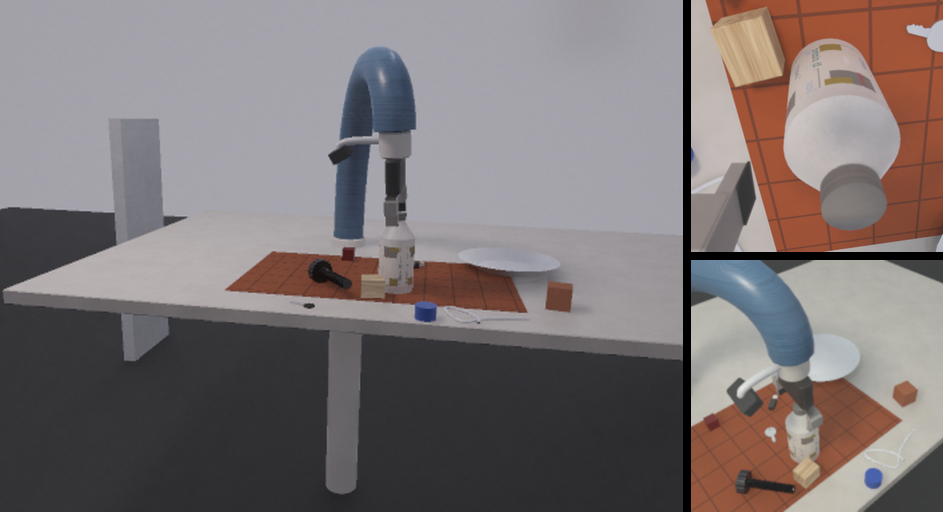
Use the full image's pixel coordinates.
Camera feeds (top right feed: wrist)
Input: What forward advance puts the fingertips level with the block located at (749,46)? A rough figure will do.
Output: Roughly 9 centimetres
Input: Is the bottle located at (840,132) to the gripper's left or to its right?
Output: Left
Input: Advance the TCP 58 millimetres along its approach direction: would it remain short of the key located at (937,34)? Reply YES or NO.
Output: YES
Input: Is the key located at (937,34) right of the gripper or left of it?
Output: Right
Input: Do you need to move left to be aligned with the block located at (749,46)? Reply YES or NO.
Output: YES
